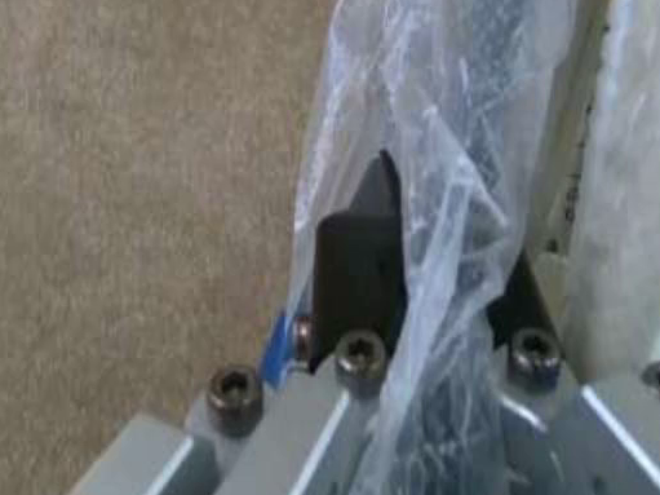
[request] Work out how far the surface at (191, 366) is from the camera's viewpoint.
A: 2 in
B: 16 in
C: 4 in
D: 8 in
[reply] B: 16 in
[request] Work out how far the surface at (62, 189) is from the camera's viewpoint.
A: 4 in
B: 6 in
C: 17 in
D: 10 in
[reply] C: 17 in
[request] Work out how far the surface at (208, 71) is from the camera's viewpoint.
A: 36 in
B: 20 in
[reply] B: 20 in
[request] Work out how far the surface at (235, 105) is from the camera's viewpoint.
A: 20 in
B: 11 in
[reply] A: 20 in
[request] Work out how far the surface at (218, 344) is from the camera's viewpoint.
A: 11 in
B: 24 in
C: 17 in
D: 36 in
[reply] C: 17 in
